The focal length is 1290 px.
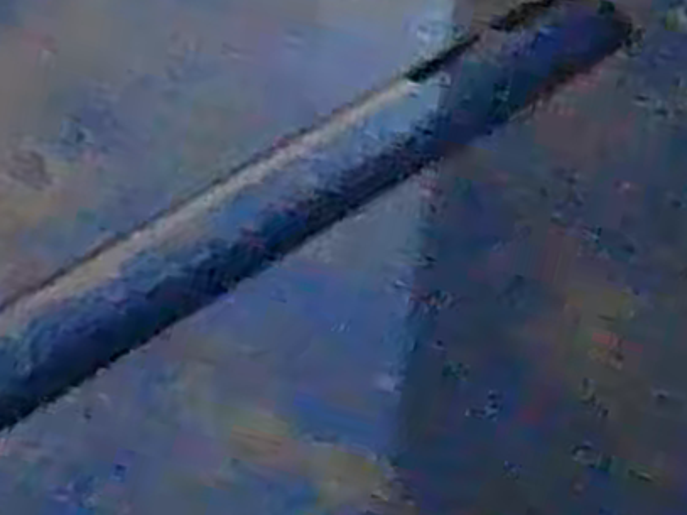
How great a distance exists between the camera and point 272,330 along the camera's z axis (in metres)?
0.54

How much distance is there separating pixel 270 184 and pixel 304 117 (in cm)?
5.1

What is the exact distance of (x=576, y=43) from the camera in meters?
0.63

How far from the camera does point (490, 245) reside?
55.7 cm

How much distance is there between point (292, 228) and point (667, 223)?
165 millimetres

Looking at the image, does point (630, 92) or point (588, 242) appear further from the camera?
point (630, 92)

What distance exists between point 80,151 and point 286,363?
0.16 metres

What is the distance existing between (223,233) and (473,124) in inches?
5.15

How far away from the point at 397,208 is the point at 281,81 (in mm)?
106

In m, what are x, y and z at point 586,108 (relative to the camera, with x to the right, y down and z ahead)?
(0.114, -0.070, 0.605)

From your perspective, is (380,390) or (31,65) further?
(31,65)

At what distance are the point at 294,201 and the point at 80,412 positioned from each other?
0.453 feet

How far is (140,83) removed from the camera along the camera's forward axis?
628 mm

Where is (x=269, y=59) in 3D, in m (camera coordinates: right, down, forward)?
(-0.037, -0.098, 0.642)

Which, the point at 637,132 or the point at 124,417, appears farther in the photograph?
the point at 637,132

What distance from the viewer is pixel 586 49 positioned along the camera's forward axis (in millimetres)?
625

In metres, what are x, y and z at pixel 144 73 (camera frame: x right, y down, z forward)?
(-0.097, -0.090, 0.630)

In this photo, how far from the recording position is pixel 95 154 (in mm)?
601

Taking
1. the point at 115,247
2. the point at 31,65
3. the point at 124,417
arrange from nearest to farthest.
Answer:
1. the point at 124,417
2. the point at 115,247
3. the point at 31,65

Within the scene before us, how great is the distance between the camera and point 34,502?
1.596 feet

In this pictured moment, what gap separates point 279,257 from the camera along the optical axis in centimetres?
56.1

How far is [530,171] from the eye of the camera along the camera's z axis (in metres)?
0.58

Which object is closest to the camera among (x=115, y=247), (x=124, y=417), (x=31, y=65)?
(x=124, y=417)
